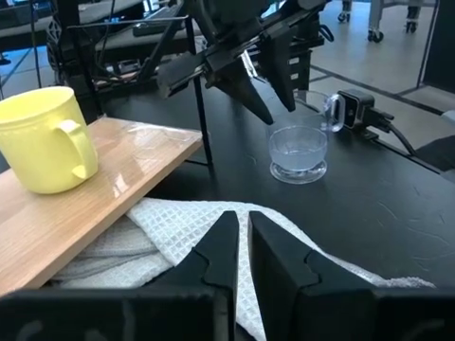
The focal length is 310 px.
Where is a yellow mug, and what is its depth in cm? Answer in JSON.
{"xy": [34, 123], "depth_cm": 26.0}
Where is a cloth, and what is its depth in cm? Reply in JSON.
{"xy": [175, 223], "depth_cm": 28.8}
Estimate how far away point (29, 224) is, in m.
0.289
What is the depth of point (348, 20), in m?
4.170
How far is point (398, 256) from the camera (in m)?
0.250
